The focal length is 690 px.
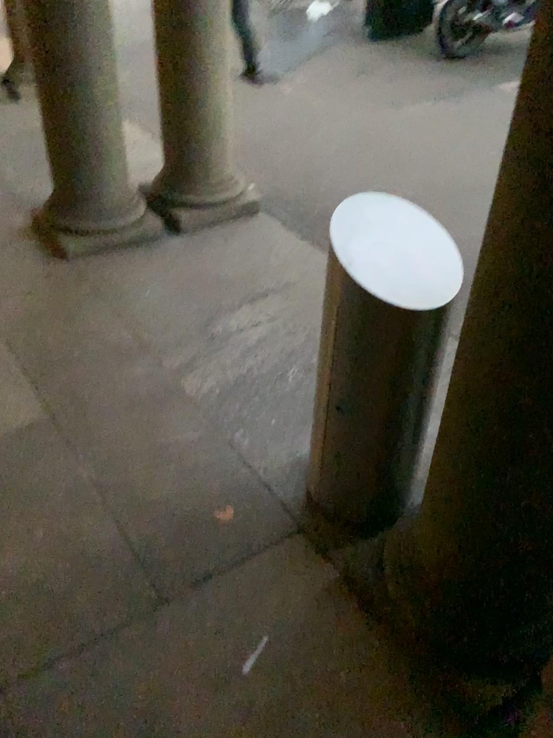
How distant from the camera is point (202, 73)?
3.74m

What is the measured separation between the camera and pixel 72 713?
5.97ft

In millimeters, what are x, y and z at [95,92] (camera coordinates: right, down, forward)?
(-920, -1402, 3446)

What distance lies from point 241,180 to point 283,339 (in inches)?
66.8

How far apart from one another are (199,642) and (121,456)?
82 cm

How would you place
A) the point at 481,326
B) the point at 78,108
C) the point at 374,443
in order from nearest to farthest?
the point at 481,326 < the point at 374,443 < the point at 78,108

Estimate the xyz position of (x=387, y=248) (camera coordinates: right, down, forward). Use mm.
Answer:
(308, -333, 1895)

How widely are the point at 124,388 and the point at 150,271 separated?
0.99m

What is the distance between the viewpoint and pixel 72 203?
3.76 metres

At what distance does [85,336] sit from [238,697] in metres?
1.82

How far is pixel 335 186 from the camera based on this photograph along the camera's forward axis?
15.4 ft

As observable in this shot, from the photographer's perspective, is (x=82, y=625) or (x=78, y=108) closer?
(x=82, y=625)

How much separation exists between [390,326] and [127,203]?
2.46 m

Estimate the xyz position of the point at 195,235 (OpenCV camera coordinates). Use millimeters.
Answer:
(-476, -787, 4035)

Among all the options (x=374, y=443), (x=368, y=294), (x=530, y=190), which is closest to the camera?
(x=530, y=190)

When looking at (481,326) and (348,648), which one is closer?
(481,326)

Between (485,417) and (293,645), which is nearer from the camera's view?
(485,417)

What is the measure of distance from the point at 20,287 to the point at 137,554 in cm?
183

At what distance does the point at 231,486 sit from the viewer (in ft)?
8.13

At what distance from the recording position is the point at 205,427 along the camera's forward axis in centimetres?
272

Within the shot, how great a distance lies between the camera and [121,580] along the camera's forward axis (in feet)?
7.05

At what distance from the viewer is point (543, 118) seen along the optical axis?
3.79 feet

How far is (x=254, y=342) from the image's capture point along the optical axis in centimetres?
319
